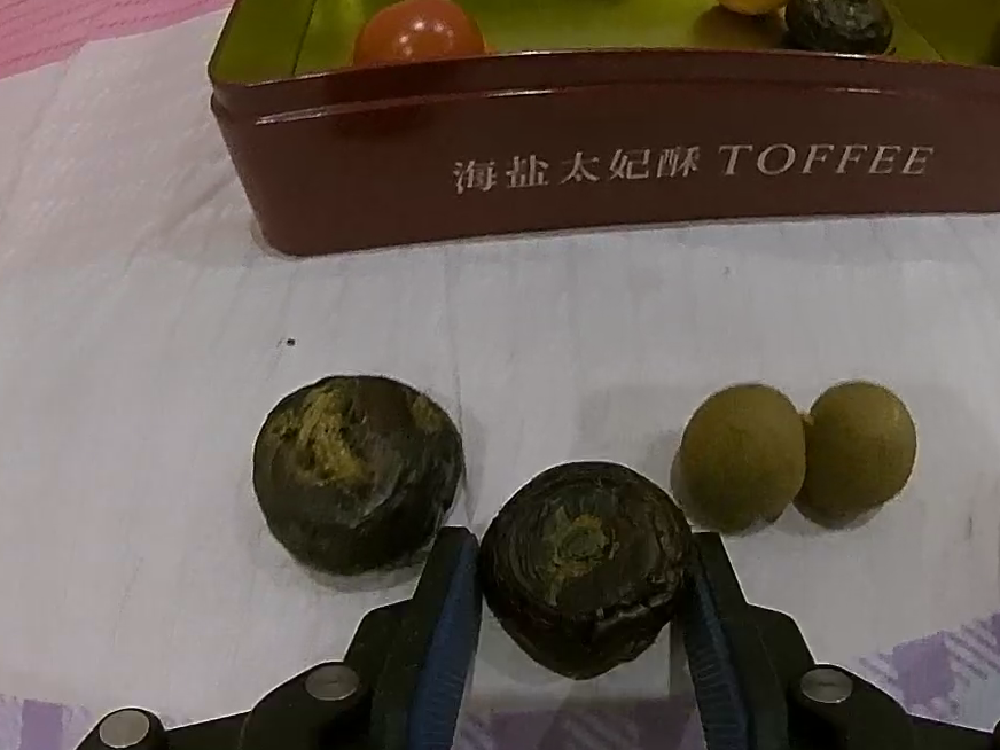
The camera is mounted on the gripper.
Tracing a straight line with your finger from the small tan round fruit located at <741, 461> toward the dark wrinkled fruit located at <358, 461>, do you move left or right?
Left
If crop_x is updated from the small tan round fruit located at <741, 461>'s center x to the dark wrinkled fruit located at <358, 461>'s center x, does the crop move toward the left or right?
Left
